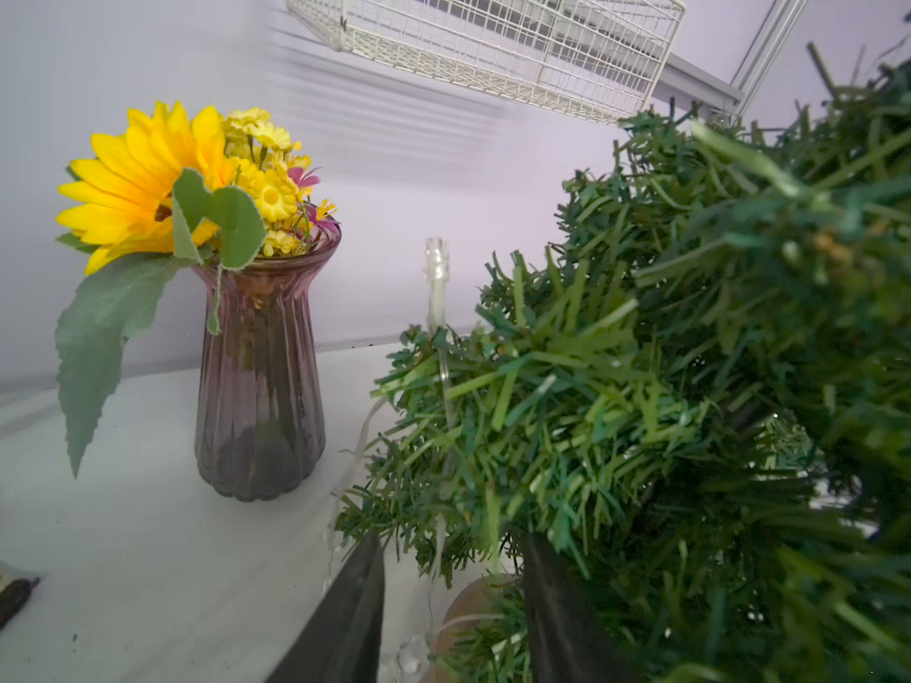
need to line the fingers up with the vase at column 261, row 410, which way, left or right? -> Left
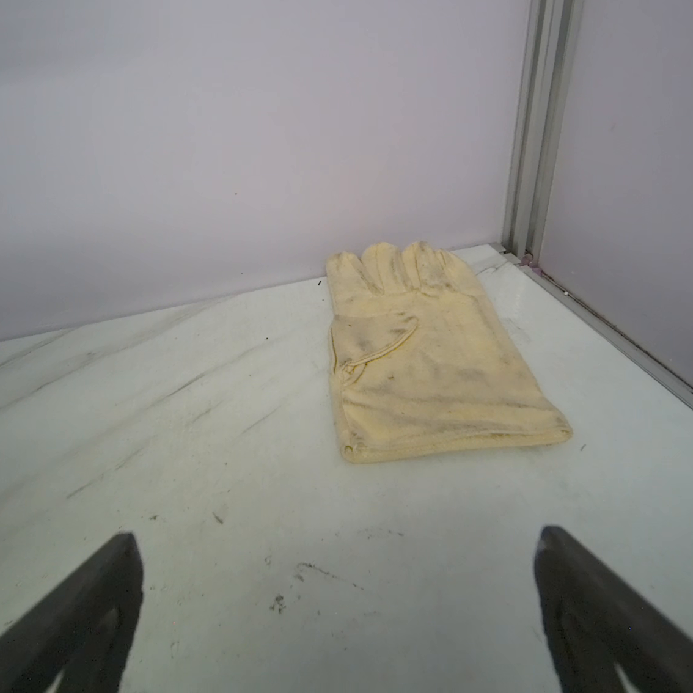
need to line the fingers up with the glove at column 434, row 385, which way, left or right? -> Right
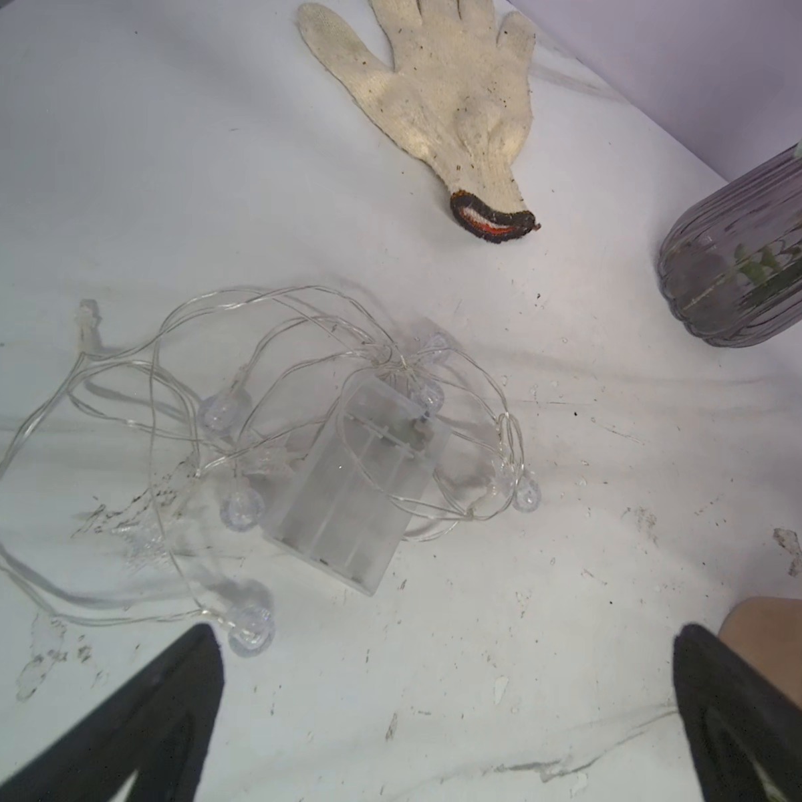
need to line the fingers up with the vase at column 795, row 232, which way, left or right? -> Right
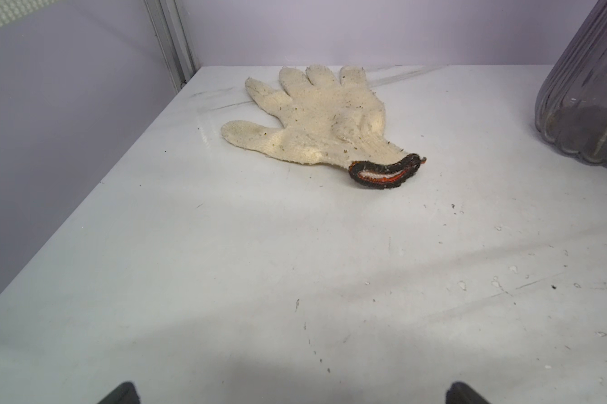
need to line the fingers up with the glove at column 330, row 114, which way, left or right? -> Right
